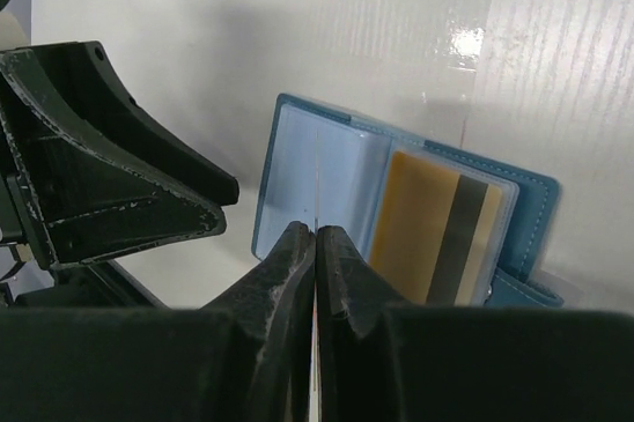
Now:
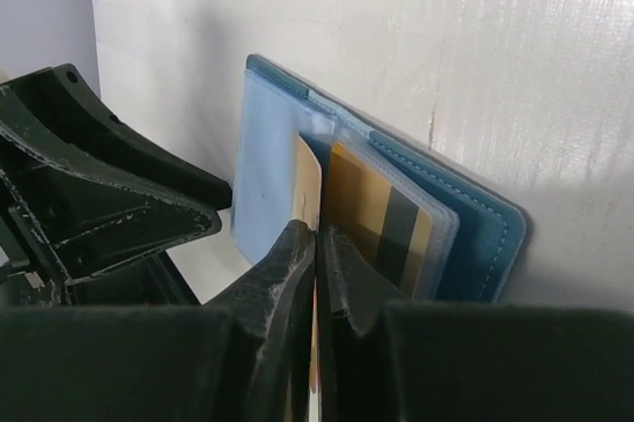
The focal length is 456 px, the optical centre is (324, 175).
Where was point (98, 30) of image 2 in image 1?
hidden
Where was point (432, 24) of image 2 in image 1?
[467, 62]
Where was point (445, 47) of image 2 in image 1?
[479, 78]
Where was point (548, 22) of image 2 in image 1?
[558, 64]
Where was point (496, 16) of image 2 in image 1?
[520, 59]
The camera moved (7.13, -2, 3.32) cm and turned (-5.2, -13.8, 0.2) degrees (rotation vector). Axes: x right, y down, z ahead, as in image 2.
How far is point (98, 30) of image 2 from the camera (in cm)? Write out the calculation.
Same point in image 1: hidden, so can't triangulate
Estimated depth ≈ 57.9 cm
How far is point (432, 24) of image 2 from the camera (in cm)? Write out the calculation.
Same point in image 1: (467, 62)
Lens distortion: small
With the camera's turn undone = (467, 62) rotated by (5.2, 13.8, -0.2) degrees = (606, 0)
Disparity in x = 606 - 432 = 174 px
Pixels from centre = 606 - 324 = 282 px
Depth = (focal length × move right - pixels from centre × move ahead) / disparity = (456 × 7.13 - 282 × 3.32) / 174 = (3251.28 - 936.24) / 174 = 2315.04 / 174 = 13.3 cm
